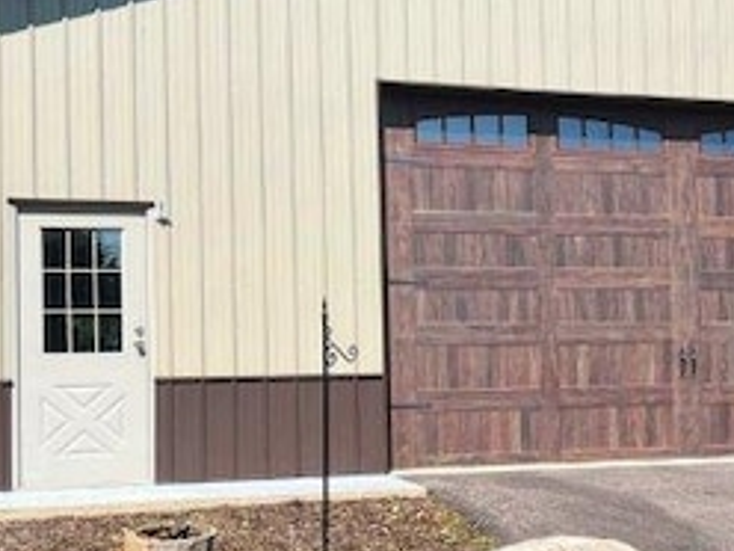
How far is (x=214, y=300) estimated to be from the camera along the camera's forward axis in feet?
34.3

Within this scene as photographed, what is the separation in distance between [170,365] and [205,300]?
54 centimetres

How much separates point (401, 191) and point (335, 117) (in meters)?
0.75

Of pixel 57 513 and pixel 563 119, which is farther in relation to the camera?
pixel 563 119

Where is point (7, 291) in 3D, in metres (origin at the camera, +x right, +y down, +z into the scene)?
(-2.45, 0.13, 10.12)

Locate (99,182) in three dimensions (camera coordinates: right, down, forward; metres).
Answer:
(-1.86, -0.65, 10.29)

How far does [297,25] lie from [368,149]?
106cm

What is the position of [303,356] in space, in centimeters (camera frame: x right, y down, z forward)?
(-46, 61, 1056)

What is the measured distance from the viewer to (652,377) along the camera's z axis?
442 inches

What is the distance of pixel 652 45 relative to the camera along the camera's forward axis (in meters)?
11.4

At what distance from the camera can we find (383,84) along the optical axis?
10894mm

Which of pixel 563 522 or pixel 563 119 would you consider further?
pixel 563 119

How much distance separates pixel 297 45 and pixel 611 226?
2852 millimetres

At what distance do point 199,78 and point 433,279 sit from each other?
2280 mm

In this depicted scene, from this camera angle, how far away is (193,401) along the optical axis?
10360 millimetres

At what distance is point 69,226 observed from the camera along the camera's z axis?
1026 centimetres

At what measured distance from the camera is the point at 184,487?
10.1 m

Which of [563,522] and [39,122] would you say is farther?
[39,122]

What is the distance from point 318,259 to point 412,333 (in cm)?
94

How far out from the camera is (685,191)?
11.4 m

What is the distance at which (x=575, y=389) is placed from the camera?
1107 cm
